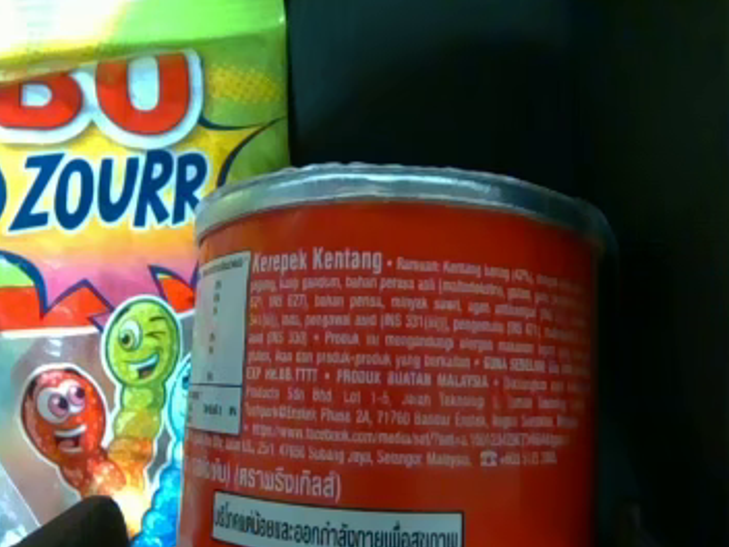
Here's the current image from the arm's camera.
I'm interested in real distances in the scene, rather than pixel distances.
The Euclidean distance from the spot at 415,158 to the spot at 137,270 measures 6.4 cm.
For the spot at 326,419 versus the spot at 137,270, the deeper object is the spot at 137,270.
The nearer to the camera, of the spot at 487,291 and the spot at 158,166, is the spot at 487,291.
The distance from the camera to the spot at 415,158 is 15.0 cm.
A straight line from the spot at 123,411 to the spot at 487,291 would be 8.3 cm long.
